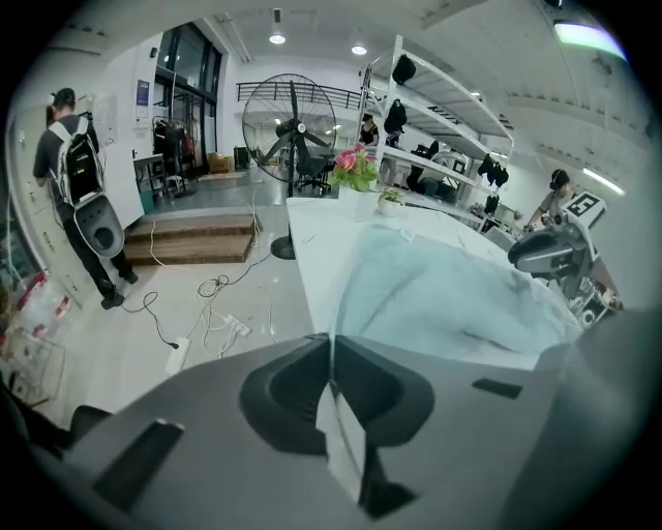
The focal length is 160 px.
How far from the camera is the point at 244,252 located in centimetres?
129.2

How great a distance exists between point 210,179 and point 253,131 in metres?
3.463

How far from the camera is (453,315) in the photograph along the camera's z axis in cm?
14.6

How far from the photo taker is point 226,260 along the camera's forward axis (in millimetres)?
1239

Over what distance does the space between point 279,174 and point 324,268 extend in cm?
112.0

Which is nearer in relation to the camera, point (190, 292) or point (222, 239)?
point (190, 292)

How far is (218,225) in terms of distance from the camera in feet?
4.532

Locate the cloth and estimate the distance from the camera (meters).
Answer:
[444,290], 0.173 meters

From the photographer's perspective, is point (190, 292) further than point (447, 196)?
No

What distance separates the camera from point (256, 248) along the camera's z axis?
1472mm

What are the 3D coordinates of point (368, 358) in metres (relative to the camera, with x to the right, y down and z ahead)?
(0.020, 0.052, 0.075)

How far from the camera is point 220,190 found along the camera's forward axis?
2159 mm

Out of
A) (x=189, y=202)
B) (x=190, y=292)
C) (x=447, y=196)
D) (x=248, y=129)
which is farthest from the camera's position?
(x=447, y=196)

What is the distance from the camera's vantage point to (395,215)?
41.8 cm

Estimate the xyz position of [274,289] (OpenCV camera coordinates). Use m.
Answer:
(-0.413, 0.208, 1.107)

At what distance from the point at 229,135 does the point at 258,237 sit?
18.287ft

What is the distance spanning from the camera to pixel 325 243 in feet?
0.746
